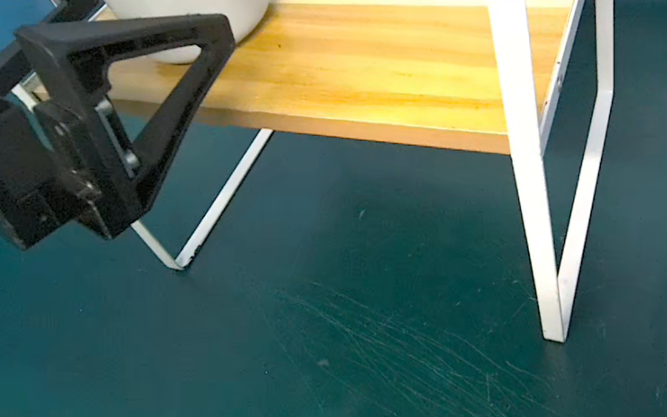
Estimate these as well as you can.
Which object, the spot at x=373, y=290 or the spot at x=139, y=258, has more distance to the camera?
the spot at x=139, y=258

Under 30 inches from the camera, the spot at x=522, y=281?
yes

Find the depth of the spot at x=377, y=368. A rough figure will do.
approximately 14 inches

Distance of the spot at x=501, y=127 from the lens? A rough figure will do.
approximately 9 inches

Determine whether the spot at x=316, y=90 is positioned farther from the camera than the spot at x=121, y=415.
no

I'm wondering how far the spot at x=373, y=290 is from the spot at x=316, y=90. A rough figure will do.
approximately 6 inches

